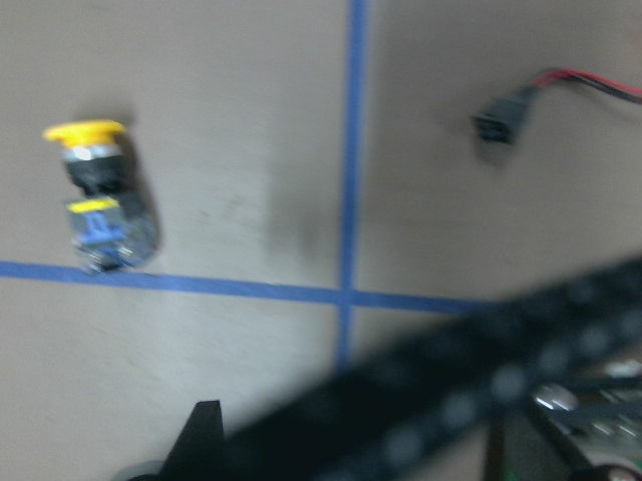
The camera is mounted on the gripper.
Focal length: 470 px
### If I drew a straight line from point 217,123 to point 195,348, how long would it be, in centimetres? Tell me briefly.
As the crow flies, point 217,123 to point 195,348 is 14.4 centimetres.

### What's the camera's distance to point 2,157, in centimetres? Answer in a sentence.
Relative to the camera, point 2,157 sits at a depth of 28.0 centimetres.

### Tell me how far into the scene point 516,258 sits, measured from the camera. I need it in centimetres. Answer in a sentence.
In this image, the depth of point 516,258 is roughly 29.6 centimetres.

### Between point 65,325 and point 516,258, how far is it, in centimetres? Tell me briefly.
Between point 516,258 and point 65,325, the distance is 29.2 centimetres.

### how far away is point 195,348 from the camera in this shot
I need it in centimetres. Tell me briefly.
The distance between the lens and point 195,348 is 30.4 centimetres.

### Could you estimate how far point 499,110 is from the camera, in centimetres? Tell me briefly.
Judging by eye, point 499,110 is 27.2 centimetres from the camera.

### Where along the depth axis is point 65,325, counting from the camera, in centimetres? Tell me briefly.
Judging by eye, point 65,325 is 30.0 centimetres from the camera.

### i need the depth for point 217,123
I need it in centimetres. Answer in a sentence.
Seen from the camera, point 217,123 lies at a depth of 27.8 centimetres.

